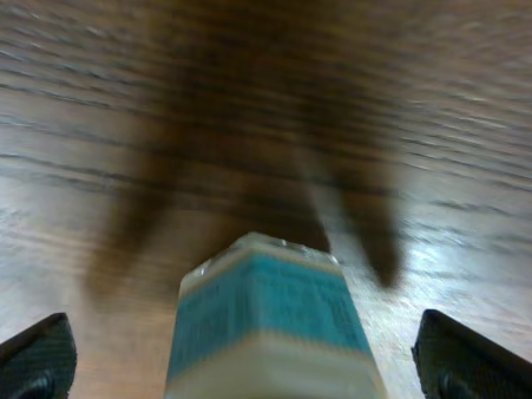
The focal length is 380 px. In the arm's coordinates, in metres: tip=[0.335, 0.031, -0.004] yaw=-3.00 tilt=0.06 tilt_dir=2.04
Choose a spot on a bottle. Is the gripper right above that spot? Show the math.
Bottle: at (273, 351)
Spot straight below the gripper: (245, 299)
Gap right in the picture ≈ 0.004 m
Gap up in the picture ≈ 0.024 m (measured in the arm's xy plane; from this camera angle, the point appears below the landing spot)
Picture right, in the arm's axes = (cos(yaw), sin(yaw)) = (cos(-3.00), sin(-3.00)) = (-0.990, -0.141)
Picture up, in the arm's axes = (-sin(yaw), cos(yaw)) = (0.141, -0.990)
Move = gap right * picture right + gap up * picture up = 0.004 * (-0.990, -0.141) + 0.024 * (0.141, -0.990) = (-0.001, -0.024) m
Target = tip + move = (0.335, 0.031) + (-0.001, -0.024) = (0.334, 0.007) m
Length of the move = sqrt((-0.001)^2 + (-0.024)^2) = 0.024 m
Lined up (within 0.02 m)? 0.024 >= 0.02, so no
